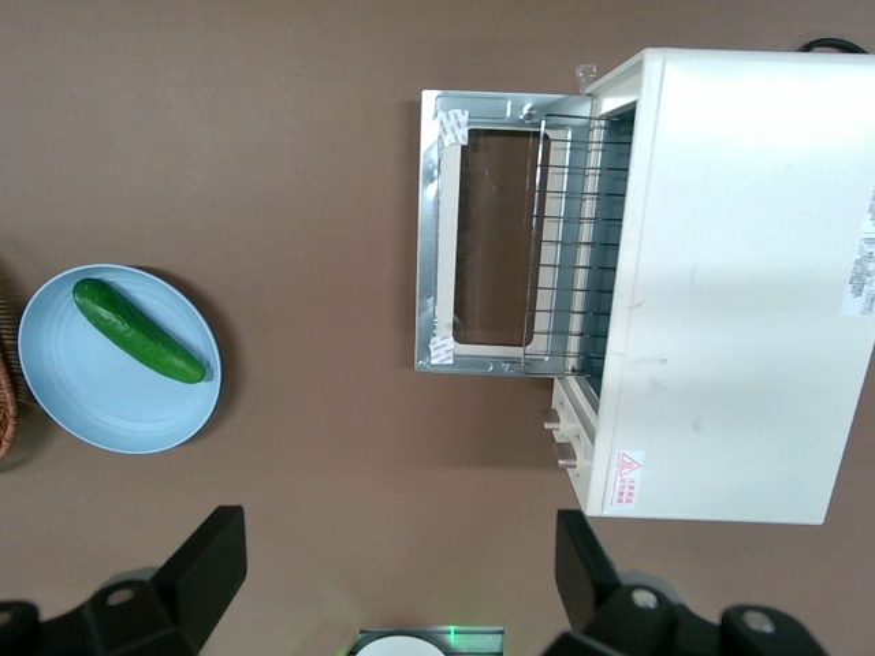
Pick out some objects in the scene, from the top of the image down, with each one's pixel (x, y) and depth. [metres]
- white toaster oven: [682, 242]; 0.373 m
- green cucumber: [119, 320]; 0.561 m
- light blue plate: [104, 398]; 0.620 m
- brown wicker basket: [8, 414]; 0.603 m

